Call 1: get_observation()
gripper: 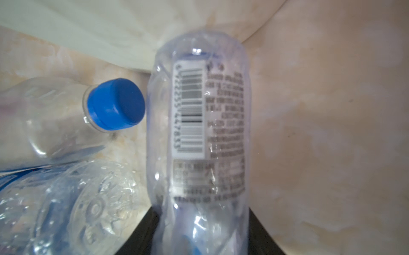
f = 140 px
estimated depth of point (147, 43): 6 centimeters
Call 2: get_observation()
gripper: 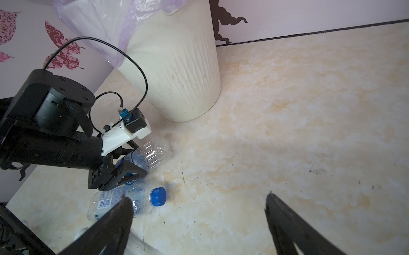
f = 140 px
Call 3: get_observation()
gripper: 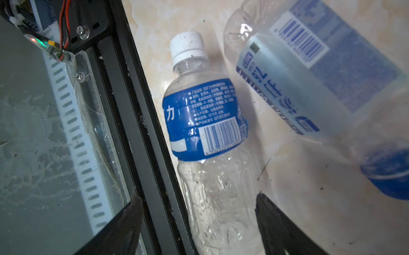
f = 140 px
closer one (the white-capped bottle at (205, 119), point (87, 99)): the white-capped bottle at (205, 119)
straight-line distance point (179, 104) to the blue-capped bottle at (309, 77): 8 centimeters
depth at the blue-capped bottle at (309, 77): 8 centimeters
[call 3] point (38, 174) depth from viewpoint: 20 centimeters
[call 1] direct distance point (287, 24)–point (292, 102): 5 centimeters
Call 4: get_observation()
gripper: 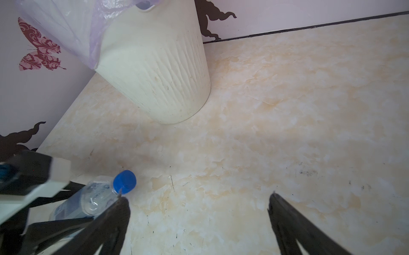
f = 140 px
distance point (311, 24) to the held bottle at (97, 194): 69 centimeters
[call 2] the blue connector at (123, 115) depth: 27 centimeters
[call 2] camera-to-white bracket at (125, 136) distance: 26 centimeters
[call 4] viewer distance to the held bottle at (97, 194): 23 centimeters
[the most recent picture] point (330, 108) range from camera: 29 centimeters
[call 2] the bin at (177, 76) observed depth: 28 centimeters
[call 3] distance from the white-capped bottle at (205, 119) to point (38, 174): 27 centimeters
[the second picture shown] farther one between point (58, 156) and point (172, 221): point (172, 221)
